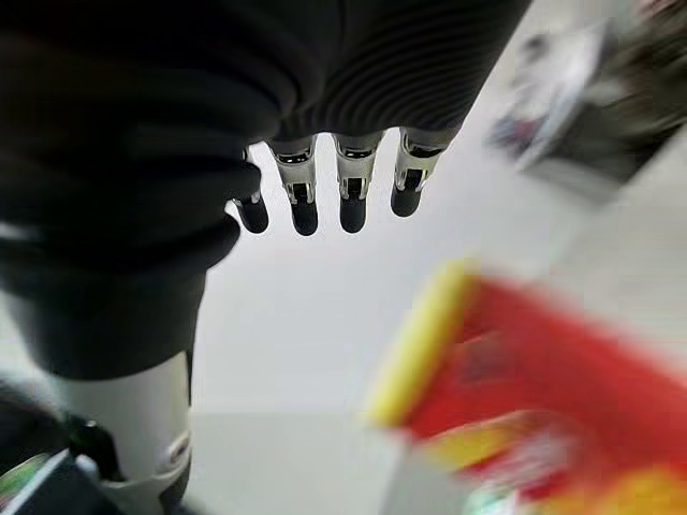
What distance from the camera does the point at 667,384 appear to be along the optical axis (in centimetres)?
14.9

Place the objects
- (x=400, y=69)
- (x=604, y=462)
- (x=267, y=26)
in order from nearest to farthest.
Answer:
1. (x=267, y=26)
2. (x=400, y=69)
3. (x=604, y=462)

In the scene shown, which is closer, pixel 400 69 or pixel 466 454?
pixel 400 69

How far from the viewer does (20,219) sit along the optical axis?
1.93 inches

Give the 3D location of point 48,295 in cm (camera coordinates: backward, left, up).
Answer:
(-5.2, 4.2, -0.3)

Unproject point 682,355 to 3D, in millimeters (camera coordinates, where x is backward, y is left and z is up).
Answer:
(-288, -309, -69)

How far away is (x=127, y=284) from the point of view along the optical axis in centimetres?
5.1

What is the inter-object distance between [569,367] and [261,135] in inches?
6.90

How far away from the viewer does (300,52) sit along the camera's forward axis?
57mm

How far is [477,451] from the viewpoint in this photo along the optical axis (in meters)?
0.17

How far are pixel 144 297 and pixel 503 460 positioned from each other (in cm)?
17.6

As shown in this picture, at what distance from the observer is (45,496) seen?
0.10 m

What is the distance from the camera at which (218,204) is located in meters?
0.06

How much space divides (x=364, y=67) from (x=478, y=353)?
0.498 ft

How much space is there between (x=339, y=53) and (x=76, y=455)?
0.09m

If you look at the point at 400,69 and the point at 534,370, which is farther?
the point at 534,370

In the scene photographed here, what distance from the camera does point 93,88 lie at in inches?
1.65

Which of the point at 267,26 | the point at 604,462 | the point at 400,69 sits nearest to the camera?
the point at 267,26

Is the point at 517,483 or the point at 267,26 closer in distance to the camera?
the point at 267,26

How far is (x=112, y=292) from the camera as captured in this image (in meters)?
0.05

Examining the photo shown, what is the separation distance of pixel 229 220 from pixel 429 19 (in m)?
0.05

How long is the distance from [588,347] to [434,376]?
72 millimetres

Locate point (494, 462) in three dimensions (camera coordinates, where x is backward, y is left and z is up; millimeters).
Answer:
(-162, -81, -89)
